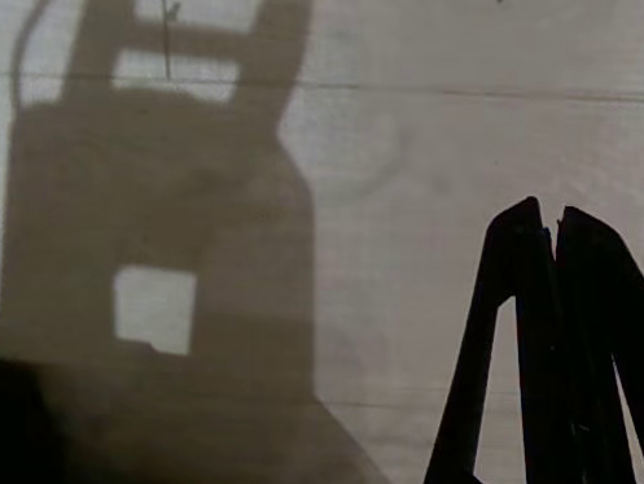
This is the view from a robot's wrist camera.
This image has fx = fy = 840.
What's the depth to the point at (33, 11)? about 51.1 centimetres
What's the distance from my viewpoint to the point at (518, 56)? about 45.4 centimetres
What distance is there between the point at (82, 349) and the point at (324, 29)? about 25.5 centimetres
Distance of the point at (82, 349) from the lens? about 56.3 centimetres
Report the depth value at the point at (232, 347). about 54.0 centimetres
